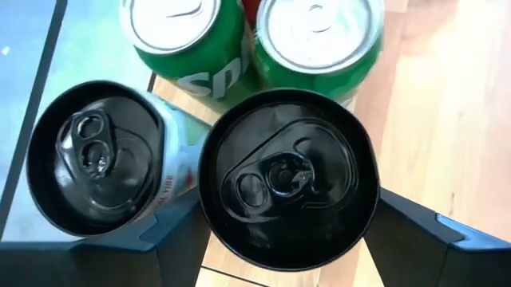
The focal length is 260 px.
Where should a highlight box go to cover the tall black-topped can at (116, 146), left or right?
left
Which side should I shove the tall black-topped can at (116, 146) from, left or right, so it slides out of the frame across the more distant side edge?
left
